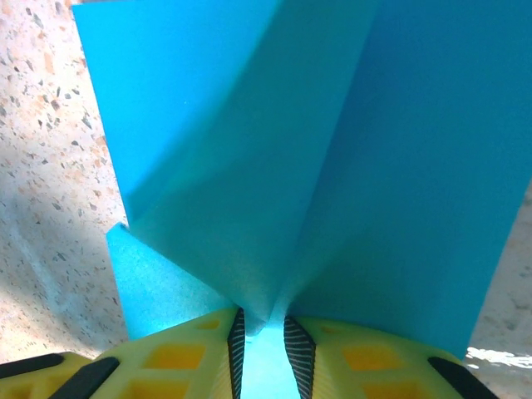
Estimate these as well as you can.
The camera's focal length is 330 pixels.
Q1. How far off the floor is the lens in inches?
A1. around 2.4 inches

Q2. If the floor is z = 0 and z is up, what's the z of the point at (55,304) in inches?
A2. around 0.0 inches

